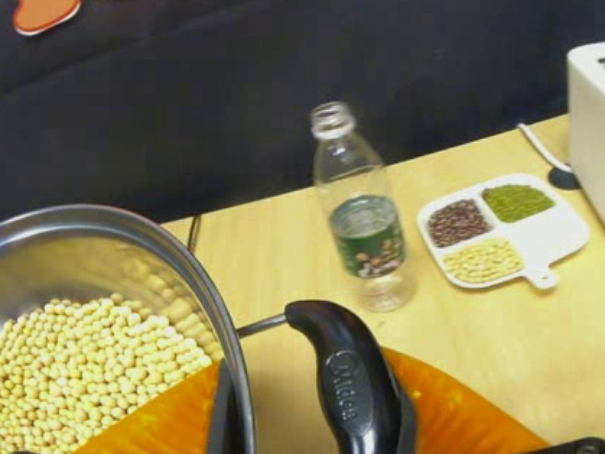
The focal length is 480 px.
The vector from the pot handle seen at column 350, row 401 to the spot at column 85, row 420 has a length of 0.14 m.
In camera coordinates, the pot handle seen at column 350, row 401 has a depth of 0.11 m.
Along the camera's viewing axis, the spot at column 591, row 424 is 0.24 m out.
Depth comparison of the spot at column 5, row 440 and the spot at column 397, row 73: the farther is the spot at column 397, row 73.
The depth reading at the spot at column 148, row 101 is 0.56 m.
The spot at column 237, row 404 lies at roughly 0.12 m from the camera.
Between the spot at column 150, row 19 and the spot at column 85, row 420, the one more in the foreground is the spot at column 85, row 420.
